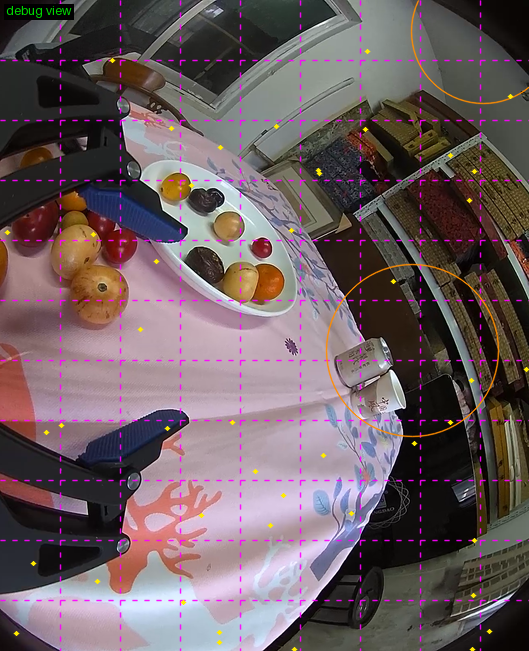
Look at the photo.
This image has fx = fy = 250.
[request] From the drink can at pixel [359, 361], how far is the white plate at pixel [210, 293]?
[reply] ~28.4 centimetres.
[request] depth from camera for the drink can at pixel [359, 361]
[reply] ~38.3 centimetres.
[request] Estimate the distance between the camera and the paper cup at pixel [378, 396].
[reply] ~35.9 centimetres.
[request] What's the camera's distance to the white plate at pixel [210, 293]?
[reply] ~21.8 centimetres.
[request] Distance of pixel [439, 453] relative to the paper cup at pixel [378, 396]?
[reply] ~82.4 centimetres.
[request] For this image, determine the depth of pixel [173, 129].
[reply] ~39.6 centimetres.
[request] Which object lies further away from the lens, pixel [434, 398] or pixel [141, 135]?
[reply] Pixel [434, 398].
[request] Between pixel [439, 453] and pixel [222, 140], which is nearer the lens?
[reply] Pixel [439, 453].
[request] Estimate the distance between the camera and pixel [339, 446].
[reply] ~28.9 centimetres.
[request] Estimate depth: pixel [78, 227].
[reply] ~13.6 centimetres.
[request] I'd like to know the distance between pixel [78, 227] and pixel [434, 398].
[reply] ~115.8 centimetres.
